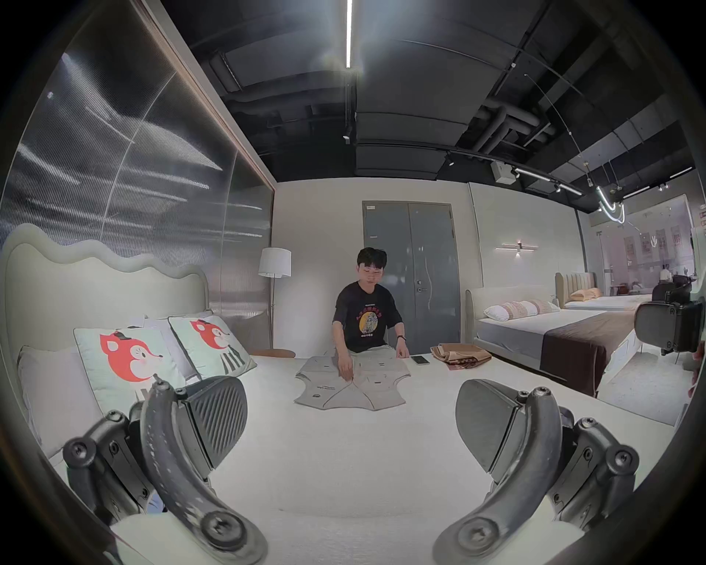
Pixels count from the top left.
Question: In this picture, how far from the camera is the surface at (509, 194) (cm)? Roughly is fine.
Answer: The depth is 306 cm.

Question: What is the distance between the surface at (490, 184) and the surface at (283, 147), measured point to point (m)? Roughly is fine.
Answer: approx 3.84 m

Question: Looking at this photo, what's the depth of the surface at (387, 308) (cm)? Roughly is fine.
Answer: Somewhere near 156 cm.

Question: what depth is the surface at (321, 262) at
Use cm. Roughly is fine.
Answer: 294 cm or so.

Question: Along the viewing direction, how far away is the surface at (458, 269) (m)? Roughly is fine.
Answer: 2.97 m.

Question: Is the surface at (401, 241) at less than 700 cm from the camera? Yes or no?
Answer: Yes

